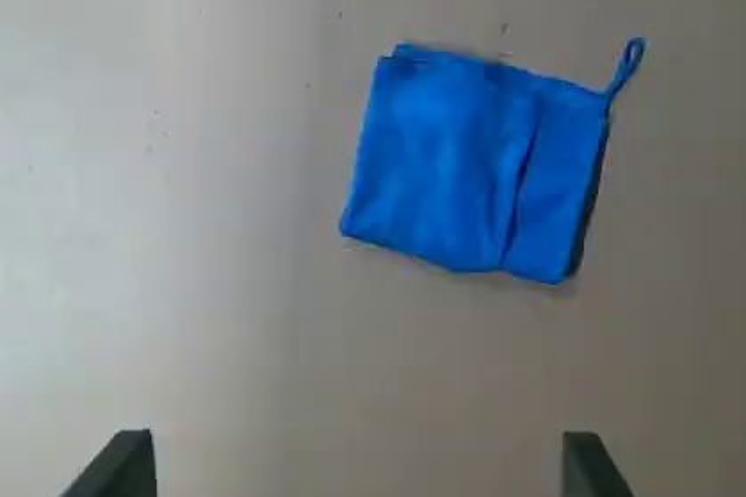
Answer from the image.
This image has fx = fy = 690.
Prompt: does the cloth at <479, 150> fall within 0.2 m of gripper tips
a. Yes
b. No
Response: b.

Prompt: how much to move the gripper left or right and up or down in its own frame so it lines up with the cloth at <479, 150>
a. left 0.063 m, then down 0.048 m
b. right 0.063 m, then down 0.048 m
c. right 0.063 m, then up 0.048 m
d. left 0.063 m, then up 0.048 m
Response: c.

